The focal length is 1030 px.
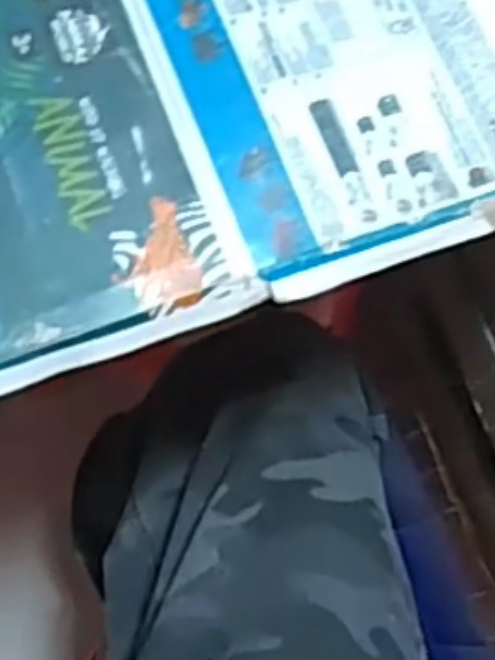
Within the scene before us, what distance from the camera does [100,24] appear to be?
0.408 meters

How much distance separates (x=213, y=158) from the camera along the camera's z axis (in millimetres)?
395

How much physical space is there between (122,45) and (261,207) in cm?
8.9

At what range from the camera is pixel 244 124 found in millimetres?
400

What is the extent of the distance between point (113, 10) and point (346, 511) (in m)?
0.334

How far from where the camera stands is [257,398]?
0.652 meters

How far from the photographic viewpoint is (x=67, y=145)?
0.393m

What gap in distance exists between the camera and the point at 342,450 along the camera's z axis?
0.649 meters

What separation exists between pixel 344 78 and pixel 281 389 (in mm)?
275

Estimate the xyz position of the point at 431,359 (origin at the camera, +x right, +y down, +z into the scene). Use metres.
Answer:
(0.125, 0.019, 0.742)

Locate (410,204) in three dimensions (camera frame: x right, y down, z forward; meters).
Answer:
(0.061, -0.048, 0.399)

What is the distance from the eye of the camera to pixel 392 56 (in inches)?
16.37

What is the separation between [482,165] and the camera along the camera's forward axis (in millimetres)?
405

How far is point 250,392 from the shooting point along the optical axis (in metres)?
0.657

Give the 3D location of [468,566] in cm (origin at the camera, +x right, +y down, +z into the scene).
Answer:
(15.3, 16.5, 77.3)

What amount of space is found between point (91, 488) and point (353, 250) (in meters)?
0.565

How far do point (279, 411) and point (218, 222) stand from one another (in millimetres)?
274
